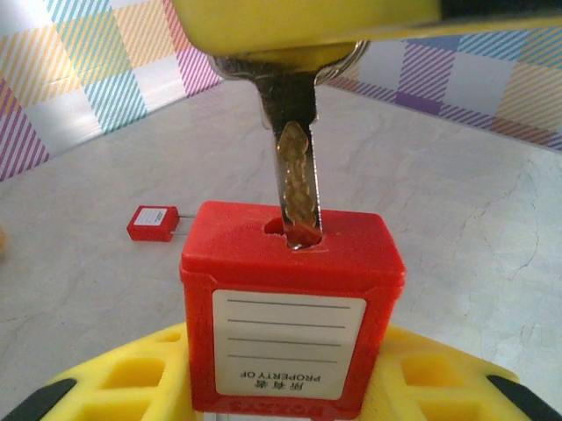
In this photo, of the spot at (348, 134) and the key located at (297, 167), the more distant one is the spot at (348, 134).
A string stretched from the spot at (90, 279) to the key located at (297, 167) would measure thirty-five centimetres.
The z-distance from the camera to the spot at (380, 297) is six centimetres.
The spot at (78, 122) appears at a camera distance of fifty-four centimetres.
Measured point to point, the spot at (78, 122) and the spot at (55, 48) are eleven centimetres apart.
